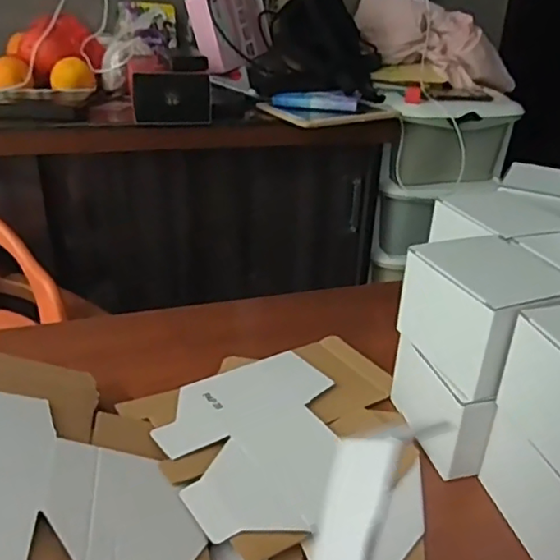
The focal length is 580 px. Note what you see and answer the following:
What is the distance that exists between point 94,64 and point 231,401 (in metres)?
0.945

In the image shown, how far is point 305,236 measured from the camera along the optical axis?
137.3 centimetres

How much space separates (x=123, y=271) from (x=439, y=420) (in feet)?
2.994

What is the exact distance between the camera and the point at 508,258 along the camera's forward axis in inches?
19.48

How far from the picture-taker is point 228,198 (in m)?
1.279

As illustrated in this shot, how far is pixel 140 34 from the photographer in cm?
126.7

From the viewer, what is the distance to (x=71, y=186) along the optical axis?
114.1 cm

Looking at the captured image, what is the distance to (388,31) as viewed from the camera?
4.455ft

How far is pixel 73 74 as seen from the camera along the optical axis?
115.2cm

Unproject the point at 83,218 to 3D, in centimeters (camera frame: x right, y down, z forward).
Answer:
(-39.2, -12.0, 117.8)

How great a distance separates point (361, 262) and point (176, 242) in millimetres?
450

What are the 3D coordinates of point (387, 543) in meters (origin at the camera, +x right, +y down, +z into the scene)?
(0.077, 0.191, 0.404)

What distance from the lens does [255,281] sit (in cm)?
136.1

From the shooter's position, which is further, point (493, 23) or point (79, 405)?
point (493, 23)

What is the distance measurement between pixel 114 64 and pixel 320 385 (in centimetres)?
94.0

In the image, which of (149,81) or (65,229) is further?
(65,229)

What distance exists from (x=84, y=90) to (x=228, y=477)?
3.146ft

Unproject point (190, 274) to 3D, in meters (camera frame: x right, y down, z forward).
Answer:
(-0.194, -0.009, 1.275)

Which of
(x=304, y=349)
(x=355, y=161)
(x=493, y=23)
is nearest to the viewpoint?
(x=304, y=349)

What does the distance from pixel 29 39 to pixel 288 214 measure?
2.056 ft

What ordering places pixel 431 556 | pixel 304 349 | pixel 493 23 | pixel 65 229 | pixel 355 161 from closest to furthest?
1. pixel 431 556
2. pixel 304 349
3. pixel 65 229
4. pixel 355 161
5. pixel 493 23

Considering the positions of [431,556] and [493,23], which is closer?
[431,556]

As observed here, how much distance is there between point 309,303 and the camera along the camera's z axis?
0.735 metres
